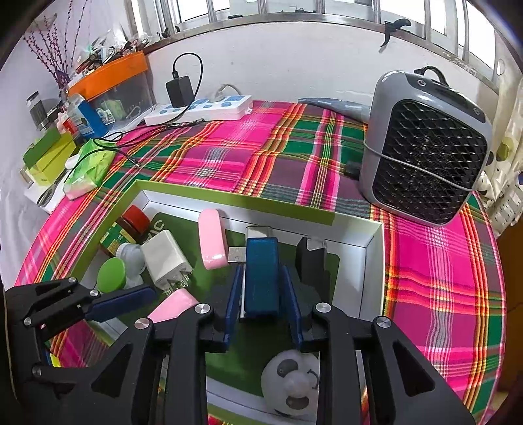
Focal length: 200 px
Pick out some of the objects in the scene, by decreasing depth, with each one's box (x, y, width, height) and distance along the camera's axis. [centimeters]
- black power adapter: [166, 52, 37, 68]; 33.0 cm
- black plastic part: [166, 76, 28, 32]; 32.9 cm
- white power strip: [144, 95, 108, 30]; 31.1 cm
- pink eraser: [198, 209, 30, 61]; 14.1 cm
- black plastic part: [295, 236, 35, 66]; 12.0 cm

